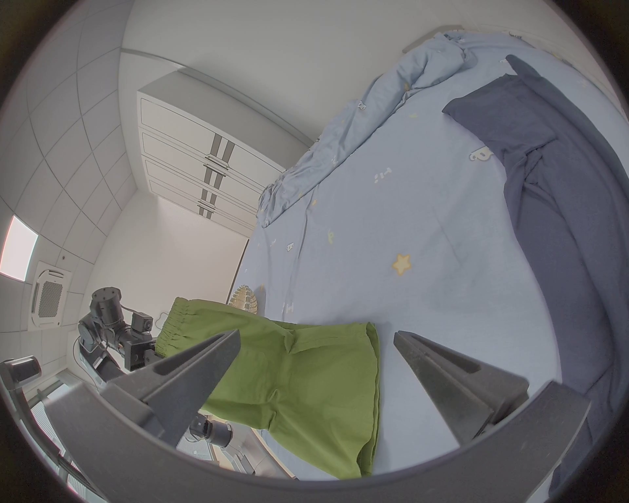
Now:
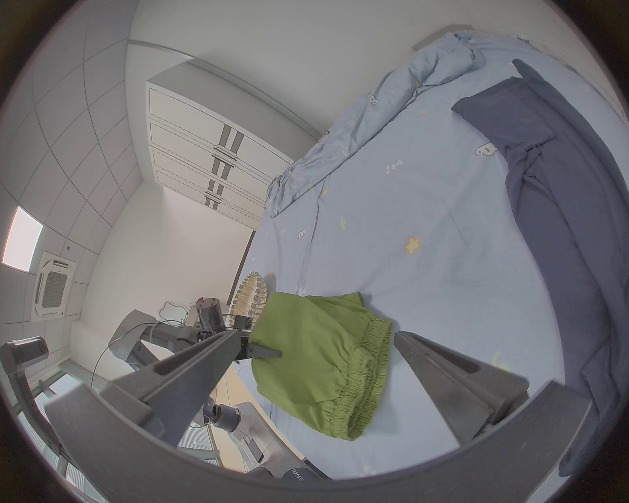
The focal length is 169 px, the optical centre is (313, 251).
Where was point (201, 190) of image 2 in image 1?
[195, 199]
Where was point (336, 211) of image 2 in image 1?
[324, 223]
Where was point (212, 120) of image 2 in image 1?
[203, 130]
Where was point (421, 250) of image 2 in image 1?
[410, 268]
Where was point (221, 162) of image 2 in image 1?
[213, 172]
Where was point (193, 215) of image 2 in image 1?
[187, 225]
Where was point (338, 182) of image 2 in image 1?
[326, 192]
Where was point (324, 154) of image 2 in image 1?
[313, 163]
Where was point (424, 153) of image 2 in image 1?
[413, 160]
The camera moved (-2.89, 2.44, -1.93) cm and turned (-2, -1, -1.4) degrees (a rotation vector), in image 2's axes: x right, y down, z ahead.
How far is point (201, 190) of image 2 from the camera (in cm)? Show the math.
Match in image 1: (195, 199)
Lens distortion: too large to triangulate
Depth by eye: about 188.8 cm
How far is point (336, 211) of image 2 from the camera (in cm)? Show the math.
Match in image 1: (324, 223)
Lens distortion: small
Corrected for the turn = (324, 223) rotated by (2, 1, 1.4) degrees = (328, 217)
Disparity in x = 328 - 336 = -8 px, too small to triangulate
Depth by eye: about 52.2 cm
